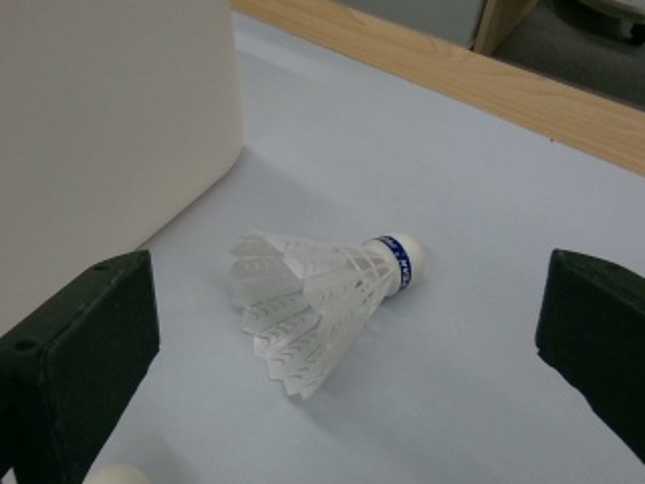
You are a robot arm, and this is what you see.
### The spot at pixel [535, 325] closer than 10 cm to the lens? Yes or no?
No

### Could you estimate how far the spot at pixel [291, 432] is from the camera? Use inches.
That's 6.5 in.

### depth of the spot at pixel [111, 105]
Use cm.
The spot at pixel [111, 105] sits about 15.3 cm away.

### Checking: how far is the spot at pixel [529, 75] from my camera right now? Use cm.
33.8 cm, roughly.

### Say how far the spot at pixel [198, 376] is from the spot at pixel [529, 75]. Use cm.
approx 32.1 cm

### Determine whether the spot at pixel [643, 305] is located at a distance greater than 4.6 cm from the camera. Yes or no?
Yes

